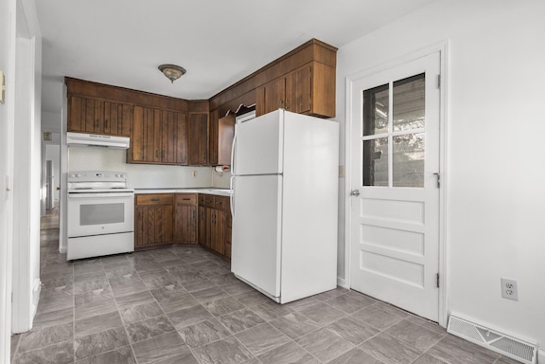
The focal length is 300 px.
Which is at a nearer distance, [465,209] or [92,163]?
[465,209]

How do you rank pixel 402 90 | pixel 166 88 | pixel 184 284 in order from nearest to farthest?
pixel 402 90, pixel 184 284, pixel 166 88

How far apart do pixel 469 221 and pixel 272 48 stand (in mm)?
2438

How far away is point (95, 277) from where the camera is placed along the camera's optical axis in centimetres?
332

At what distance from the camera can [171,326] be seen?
221 centimetres

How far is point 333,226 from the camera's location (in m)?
2.95

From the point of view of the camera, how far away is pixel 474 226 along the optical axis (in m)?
2.05

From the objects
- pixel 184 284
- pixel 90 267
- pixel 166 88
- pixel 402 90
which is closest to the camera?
pixel 402 90

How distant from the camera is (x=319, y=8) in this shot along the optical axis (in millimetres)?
2364

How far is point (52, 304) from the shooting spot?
8.53ft

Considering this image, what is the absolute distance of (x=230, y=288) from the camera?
117 inches

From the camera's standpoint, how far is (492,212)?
77.0 inches

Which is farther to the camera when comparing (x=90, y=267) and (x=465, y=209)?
(x=90, y=267)

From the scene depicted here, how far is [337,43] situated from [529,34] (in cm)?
156

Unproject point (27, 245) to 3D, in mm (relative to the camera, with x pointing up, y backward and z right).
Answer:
(-447, -2142, -1737)

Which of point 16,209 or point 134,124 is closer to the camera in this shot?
point 16,209

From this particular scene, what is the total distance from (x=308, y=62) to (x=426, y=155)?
1.44 metres

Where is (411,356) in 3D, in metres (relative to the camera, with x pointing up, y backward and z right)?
(-1.08, -1.82, 0.86)

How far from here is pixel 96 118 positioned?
427 cm

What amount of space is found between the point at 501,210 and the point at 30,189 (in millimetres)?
3299

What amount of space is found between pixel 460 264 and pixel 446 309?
14.0 inches

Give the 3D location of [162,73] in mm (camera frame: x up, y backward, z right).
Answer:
(1422, -3900, -1444)

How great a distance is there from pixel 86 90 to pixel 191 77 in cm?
153
